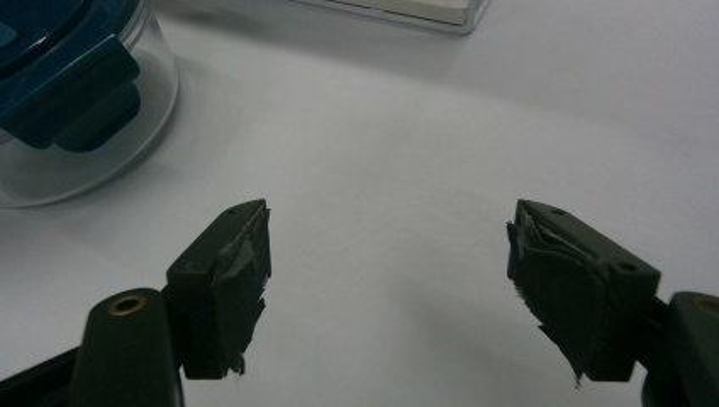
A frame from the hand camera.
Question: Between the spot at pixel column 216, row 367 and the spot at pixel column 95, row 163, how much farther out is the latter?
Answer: 0.122m

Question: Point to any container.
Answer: column 75, row 111

